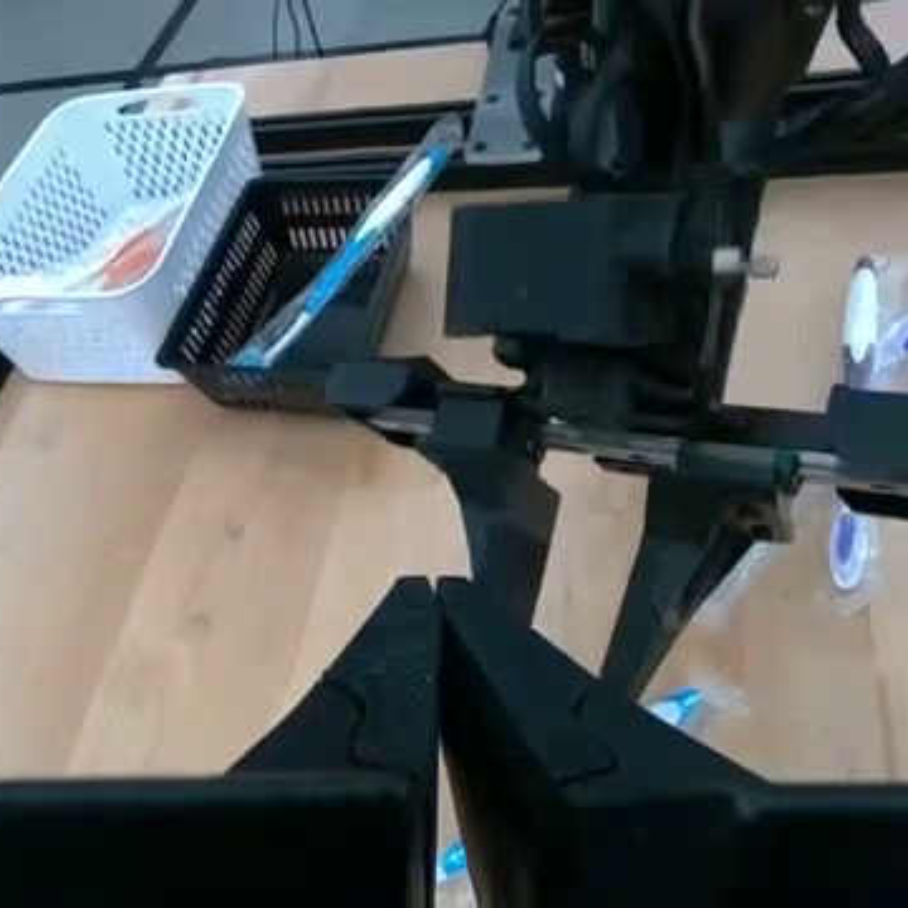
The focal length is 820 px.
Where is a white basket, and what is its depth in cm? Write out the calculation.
Location: (129, 147)
Edge pixels: (38, 379), (147, 89)
Size in pixels = √((147 − 38)² + (379 − 89)²) = 310 px
Actual size ≈ 20.6 cm
Distance from the camera = focal length × actual size ÷ size in pixels = 820 × 20.6 ÷ 310 = 54.5 cm
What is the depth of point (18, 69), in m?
2.83
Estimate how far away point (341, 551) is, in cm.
39.6
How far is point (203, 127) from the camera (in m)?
0.53
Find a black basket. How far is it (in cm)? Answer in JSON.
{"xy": [291, 218], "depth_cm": 51.4}
